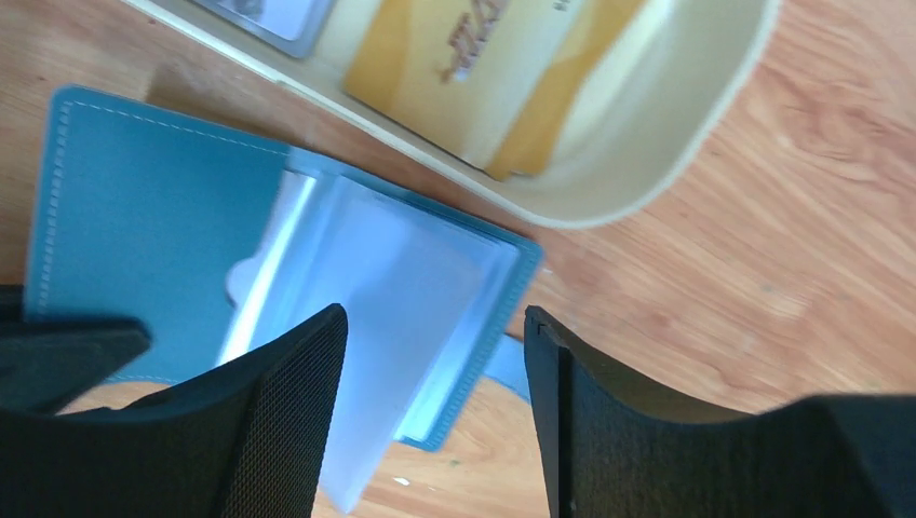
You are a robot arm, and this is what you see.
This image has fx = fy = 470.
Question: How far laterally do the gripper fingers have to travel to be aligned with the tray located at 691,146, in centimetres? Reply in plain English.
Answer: The side offset from the fingertips to the tray located at 691,146 works out to 7.5 centimetres right.

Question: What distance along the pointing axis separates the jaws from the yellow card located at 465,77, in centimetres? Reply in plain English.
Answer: Measured along the approach axis, the fingertips are short of the yellow card located at 465,77 by 5.8 centimetres.

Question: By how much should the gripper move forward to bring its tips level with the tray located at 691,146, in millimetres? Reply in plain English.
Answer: The along-axis distance from the fingertips to the tray located at 691,146 works out to 30 millimetres.

